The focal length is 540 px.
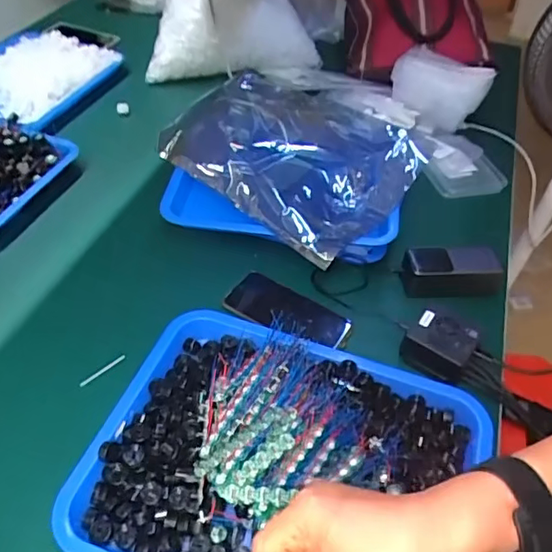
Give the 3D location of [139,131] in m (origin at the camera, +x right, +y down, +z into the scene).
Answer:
(-0.207, -0.219, 0.813)

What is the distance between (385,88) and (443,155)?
0.159 metres

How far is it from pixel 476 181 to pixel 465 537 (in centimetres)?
71.5

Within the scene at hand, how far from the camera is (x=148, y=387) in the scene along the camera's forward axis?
23.48 inches

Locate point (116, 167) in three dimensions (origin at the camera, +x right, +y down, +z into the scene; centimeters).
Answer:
(-24.4, -16.6, 81.9)

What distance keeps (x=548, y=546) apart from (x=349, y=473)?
230 millimetres

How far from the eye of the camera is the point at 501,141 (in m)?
0.981

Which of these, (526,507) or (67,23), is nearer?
(526,507)

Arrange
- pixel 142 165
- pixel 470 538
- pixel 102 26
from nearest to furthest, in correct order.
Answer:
pixel 470 538 < pixel 142 165 < pixel 102 26

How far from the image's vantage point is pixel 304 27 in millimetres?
1161

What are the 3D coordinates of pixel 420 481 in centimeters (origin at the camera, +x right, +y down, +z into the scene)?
(14.5, 20.6, 53.8)

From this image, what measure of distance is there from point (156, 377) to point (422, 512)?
370 millimetres

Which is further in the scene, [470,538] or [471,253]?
[471,253]

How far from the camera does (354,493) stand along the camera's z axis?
1.084 feet

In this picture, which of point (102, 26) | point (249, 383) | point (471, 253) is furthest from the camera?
point (102, 26)

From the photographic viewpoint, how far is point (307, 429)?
514 mm

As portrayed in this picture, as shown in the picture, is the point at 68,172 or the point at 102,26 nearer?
the point at 68,172

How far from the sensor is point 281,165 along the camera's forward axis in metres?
0.757

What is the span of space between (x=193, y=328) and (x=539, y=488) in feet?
1.406

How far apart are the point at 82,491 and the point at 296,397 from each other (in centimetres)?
22.5

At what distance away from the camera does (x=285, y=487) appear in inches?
19.36

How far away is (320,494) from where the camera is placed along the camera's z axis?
326 mm

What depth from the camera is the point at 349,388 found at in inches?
24.29
